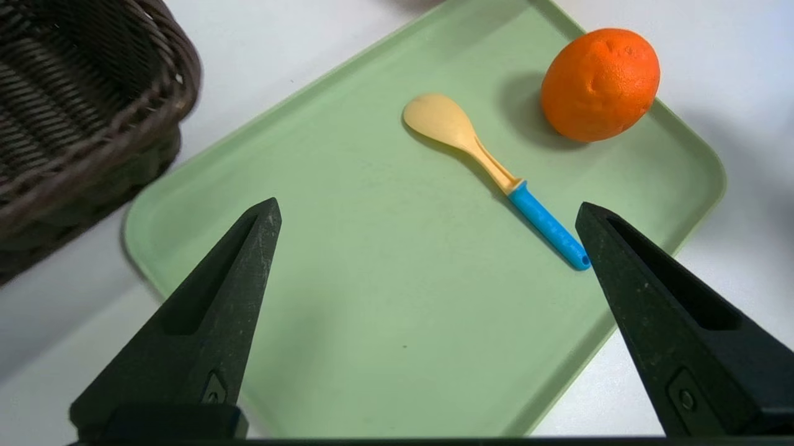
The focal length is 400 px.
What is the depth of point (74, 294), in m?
0.236
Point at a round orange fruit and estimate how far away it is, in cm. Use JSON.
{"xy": [599, 83], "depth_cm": 26.0}
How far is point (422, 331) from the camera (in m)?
0.258
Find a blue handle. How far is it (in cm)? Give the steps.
Location: (548, 224)
Edge pixels: (515, 188), (586, 269)
Size in pixels = sqrt((586 - 515)**2 + (269 - 188)**2) = 108 px
True size ~ 7.5 cm
Distance from the camera = focal length * true size / size in pixels = 400 * 7.5 / 108 = 27.8 cm
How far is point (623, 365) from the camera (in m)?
0.271
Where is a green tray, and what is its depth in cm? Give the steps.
Location: (205, 186)
Edge pixels: (330, 72), (556, 400)
Size in pixels = sqrt((556 - 330)**2 + (400 - 72)**2) = 398 px
True size ~ 27.6 cm
Distance from the camera = focal length * true size / size in pixels = 400 * 27.6 / 398 = 27.7 cm
